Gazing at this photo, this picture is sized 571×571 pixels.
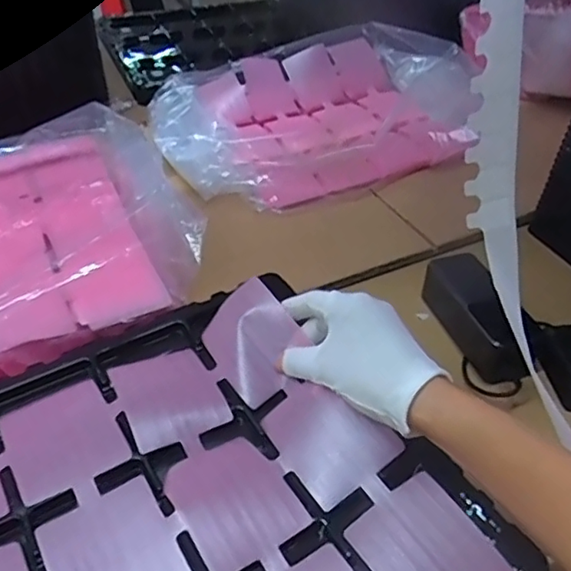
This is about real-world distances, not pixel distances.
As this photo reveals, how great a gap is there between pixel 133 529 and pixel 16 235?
1.074ft

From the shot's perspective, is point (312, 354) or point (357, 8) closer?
point (312, 354)

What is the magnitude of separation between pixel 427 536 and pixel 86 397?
26.5 cm

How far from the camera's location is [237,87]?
86.9 cm

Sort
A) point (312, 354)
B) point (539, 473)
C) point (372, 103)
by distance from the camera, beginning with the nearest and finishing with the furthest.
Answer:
point (539, 473), point (312, 354), point (372, 103)

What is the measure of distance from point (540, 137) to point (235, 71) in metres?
0.51

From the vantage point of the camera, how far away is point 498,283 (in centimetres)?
36.4

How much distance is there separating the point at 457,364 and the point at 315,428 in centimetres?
20.7

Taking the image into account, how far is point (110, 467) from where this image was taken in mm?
404

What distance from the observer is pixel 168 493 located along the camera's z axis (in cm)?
38.7

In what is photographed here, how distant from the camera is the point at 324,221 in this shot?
0.76 meters

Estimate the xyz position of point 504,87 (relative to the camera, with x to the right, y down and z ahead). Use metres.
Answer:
(0.119, -0.107, 0.318)

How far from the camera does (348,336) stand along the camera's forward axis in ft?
1.34

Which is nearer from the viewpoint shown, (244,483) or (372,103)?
(244,483)

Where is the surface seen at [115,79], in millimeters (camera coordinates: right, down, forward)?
(-307, -372, 1061)

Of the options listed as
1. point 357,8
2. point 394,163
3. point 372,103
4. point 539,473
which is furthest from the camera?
point 357,8

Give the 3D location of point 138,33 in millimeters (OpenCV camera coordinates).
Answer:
(-275, -472, 1099)

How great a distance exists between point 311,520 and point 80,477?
0.515 ft

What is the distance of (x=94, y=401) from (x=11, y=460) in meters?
0.07

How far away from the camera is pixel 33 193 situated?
0.62 meters

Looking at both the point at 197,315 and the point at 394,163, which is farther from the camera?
the point at 394,163

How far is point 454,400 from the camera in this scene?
37.3 centimetres

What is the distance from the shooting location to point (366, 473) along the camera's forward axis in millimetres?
398
